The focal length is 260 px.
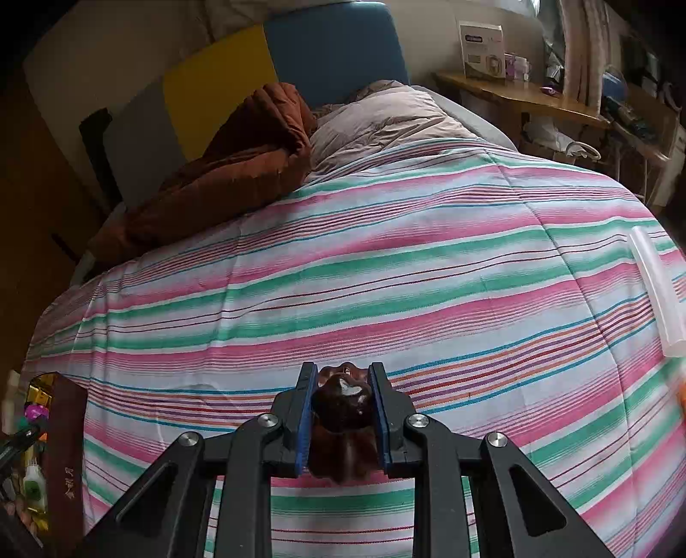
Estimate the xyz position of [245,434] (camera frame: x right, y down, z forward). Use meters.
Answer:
(-0.030, 0.042, 0.071)

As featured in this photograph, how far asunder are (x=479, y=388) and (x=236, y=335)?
0.629ft

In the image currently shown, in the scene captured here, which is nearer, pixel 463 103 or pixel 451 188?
pixel 451 188

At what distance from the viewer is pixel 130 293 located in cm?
28.8

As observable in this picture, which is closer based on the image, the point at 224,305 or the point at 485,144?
the point at 224,305

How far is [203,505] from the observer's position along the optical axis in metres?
0.05

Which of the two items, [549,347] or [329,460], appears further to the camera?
[549,347]

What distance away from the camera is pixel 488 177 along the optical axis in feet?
0.83

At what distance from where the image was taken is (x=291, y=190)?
287 mm

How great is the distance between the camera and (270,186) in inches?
10.54

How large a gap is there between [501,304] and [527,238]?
87 millimetres

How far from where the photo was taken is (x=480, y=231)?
0.22 metres

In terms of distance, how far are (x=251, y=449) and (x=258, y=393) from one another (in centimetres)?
12.2

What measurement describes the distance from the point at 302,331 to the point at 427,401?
10.6 cm

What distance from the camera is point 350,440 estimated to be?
109 mm

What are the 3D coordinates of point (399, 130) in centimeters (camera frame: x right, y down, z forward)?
(9.5, -27.6, 35.9)

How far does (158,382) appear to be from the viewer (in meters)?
0.20
